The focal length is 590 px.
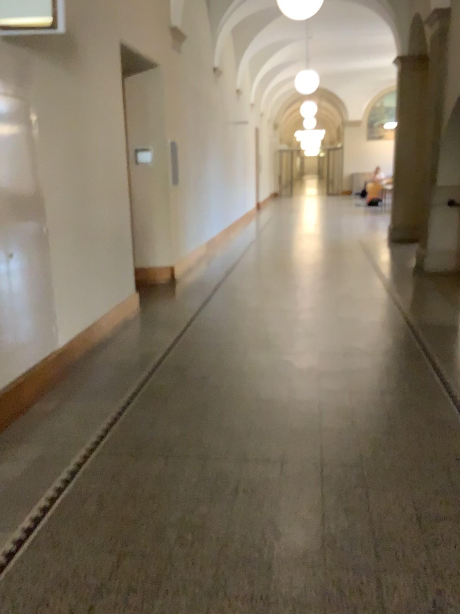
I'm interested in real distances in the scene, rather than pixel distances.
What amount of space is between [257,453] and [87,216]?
2.71 metres

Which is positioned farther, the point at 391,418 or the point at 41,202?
the point at 41,202

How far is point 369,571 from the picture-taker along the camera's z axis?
219 cm

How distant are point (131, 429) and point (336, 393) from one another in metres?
1.36

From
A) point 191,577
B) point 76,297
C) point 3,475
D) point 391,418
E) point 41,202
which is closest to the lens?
point 191,577

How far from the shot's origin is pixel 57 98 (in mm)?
4290

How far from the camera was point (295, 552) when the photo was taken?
2.30 meters

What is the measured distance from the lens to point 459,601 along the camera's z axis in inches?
80.8

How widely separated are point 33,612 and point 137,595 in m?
0.35

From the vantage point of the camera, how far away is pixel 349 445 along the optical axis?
10.4ft

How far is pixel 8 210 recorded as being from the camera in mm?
3564

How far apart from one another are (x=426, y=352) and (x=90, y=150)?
321 cm

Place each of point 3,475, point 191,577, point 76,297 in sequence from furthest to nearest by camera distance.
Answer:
point 76,297 > point 3,475 > point 191,577

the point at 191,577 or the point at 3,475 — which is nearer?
the point at 191,577

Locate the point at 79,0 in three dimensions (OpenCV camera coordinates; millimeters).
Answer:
(-1177, -2400, 4588)

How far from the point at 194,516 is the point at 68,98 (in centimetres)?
333

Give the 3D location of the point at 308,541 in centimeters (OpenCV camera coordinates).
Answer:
(32, 94, 237)

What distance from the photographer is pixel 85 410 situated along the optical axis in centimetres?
370

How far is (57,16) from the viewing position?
3301 millimetres

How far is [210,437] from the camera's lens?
3315mm

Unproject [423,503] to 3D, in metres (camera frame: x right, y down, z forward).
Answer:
(0.86, 0.87, 2.64)

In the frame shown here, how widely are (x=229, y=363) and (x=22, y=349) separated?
5.01ft

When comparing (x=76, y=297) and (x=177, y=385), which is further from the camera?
(x=76, y=297)
